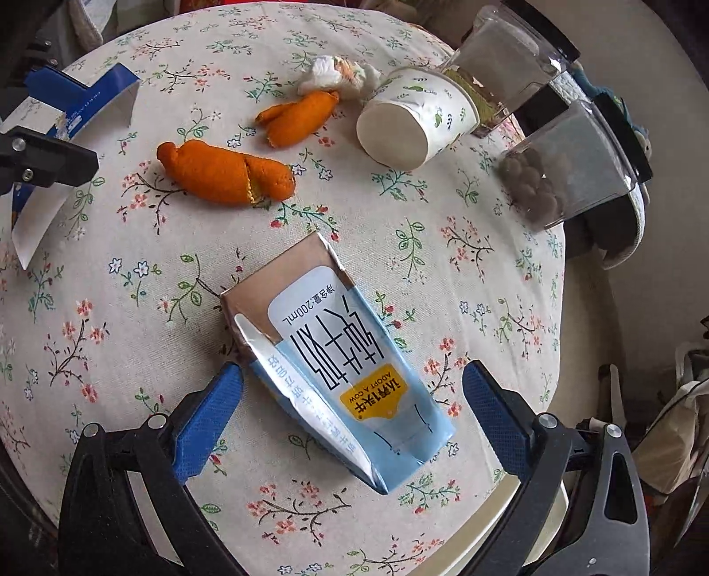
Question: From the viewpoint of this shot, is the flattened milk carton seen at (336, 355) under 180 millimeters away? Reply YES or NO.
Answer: YES

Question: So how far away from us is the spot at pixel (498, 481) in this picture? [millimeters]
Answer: 167

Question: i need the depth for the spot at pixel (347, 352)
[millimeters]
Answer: 116

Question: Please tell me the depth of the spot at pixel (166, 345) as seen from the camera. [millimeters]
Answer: 112

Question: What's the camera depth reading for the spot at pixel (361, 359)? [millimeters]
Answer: 117

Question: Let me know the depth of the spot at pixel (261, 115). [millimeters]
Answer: 145

